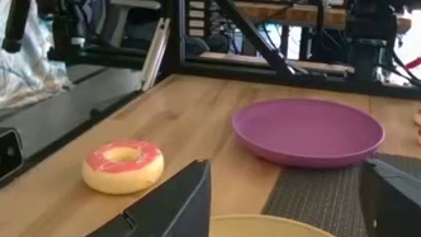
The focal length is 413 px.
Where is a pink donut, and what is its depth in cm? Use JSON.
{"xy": [122, 166], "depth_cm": 42.0}
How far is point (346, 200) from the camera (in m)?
0.41
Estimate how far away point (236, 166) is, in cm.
48.0
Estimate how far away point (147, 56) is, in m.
0.75
